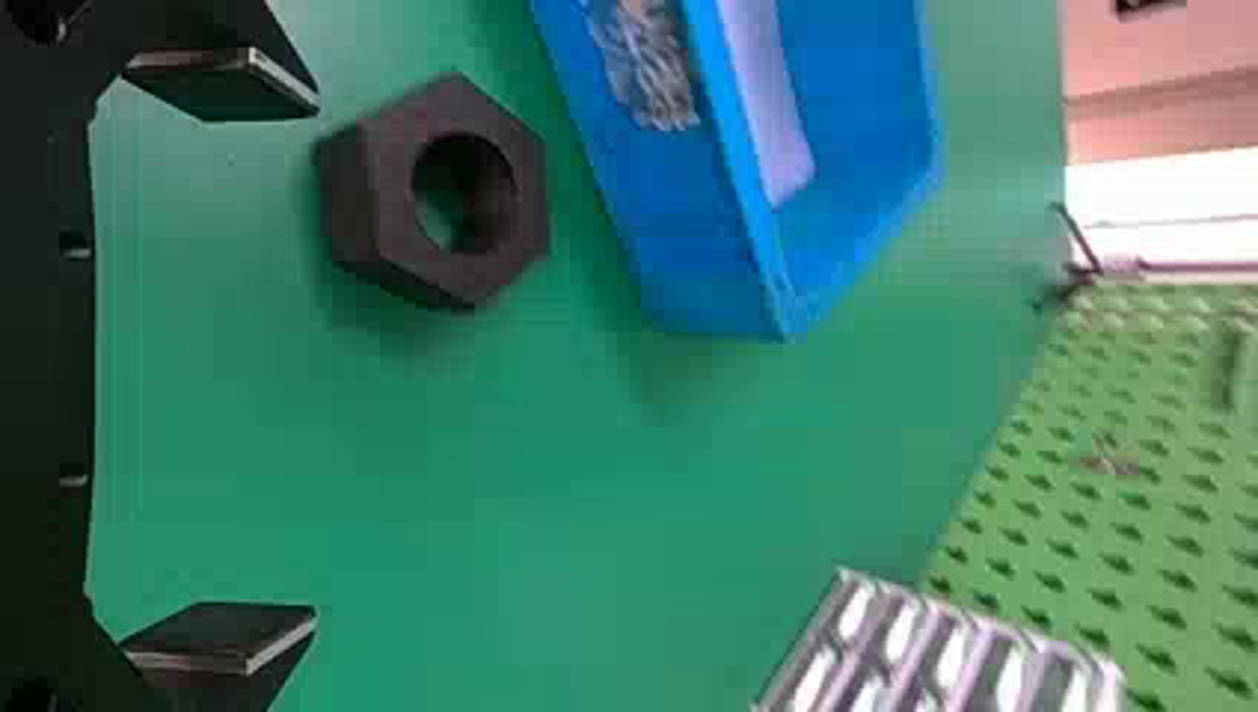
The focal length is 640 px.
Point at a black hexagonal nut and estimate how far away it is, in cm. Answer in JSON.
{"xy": [491, 170], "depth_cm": 28.7}
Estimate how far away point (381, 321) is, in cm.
29.3
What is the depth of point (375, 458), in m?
0.297
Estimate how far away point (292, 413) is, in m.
0.270
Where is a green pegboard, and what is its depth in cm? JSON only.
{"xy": [1099, 547], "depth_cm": 70.6}
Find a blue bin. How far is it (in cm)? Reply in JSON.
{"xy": [749, 259], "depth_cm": 33.2}
